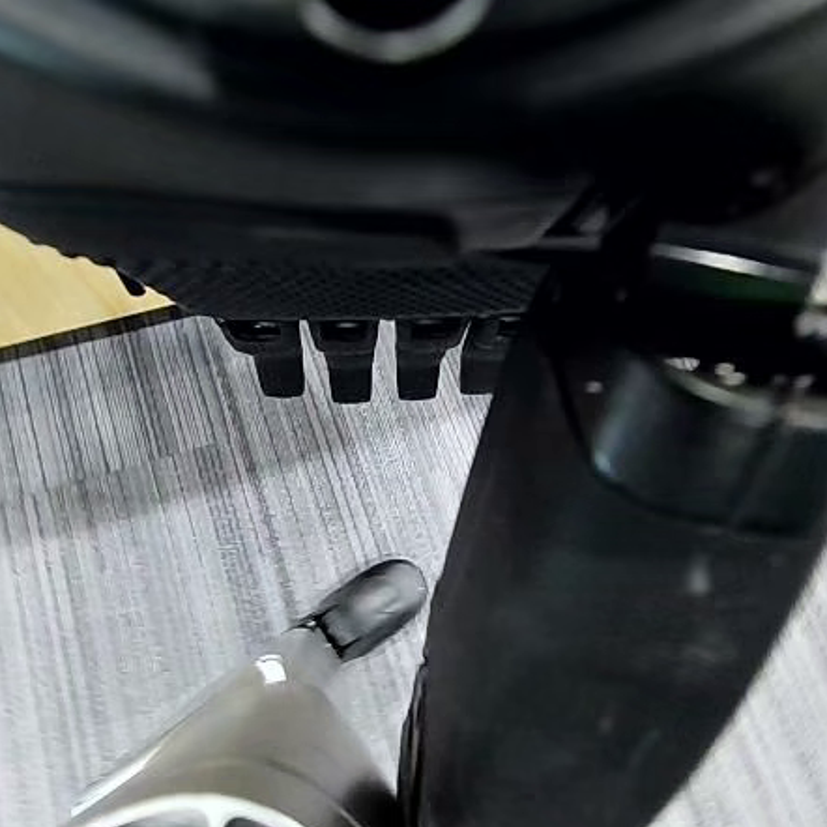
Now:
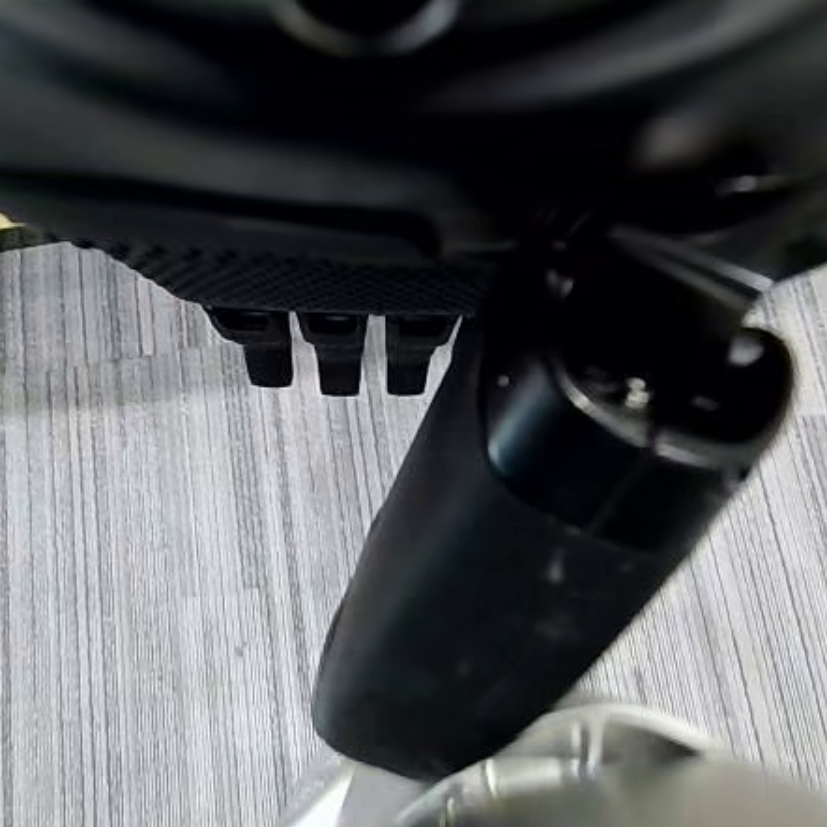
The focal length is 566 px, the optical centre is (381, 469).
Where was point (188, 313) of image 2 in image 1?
[153, 422]
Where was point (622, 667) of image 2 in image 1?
hidden
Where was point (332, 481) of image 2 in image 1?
[330, 570]
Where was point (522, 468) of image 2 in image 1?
on the gripper
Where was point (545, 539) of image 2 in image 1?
on the gripper
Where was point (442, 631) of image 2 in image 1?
on the gripper
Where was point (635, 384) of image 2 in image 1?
on the gripper
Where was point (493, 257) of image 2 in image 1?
on the gripper
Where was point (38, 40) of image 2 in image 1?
on the gripper
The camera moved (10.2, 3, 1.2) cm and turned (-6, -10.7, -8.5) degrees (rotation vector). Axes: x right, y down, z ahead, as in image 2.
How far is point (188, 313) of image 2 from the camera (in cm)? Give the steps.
Match in image 1: (153, 422)
Lens distortion: small
Without the rotation = (153, 422) rotated by (6, 10.7, 8.5) degrees = (279, 341)
Disparity in x = 279 − 188 = 91 px
Pixels from centre = 279 − 381 = -102 px
Depth = (focal length × move right − pixels from centre × move ahead) ÷ disparity = (566 × 10.2 − (-102) × 1.2) ÷ 91 = (5773.2 − (-122.4)) ÷ 91 = 5895.6 ÷ 91 = 64.8 cm
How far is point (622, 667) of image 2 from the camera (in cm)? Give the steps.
Match in image 1: hidden, so can't triangulate
Depth ≈ 55.5 cm
